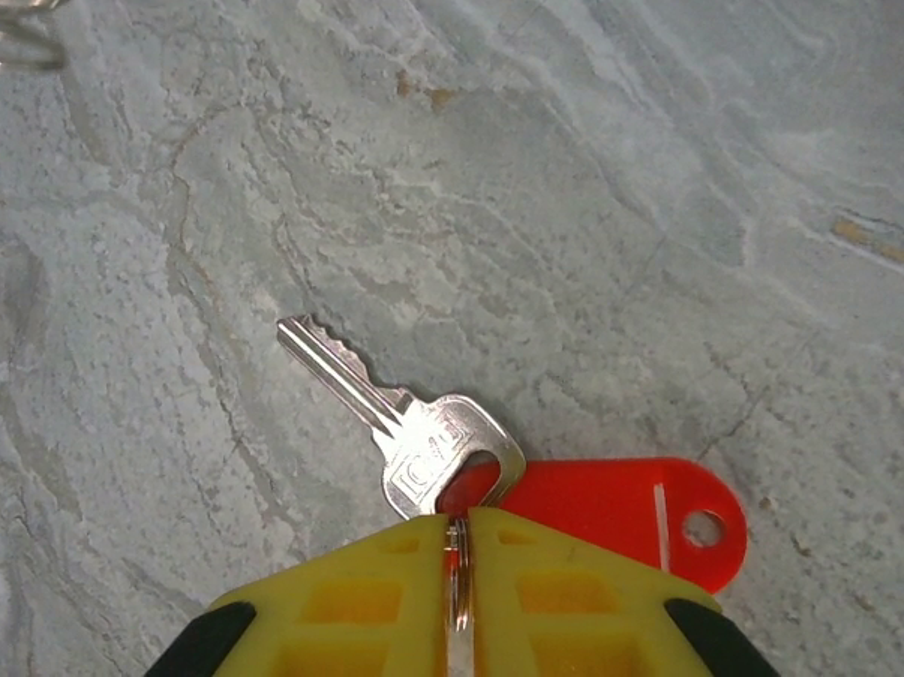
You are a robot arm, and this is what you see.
Input: Calculate the gripper-frame translation, excluding approach, that aligns the gripper with the key near (399, 415).
Output: Left 1.1 cm, up 1.1 cm
Input: In the direction the gripper is pointing, how far off is the key near (399, 415)?
Output: About 1.8 cm
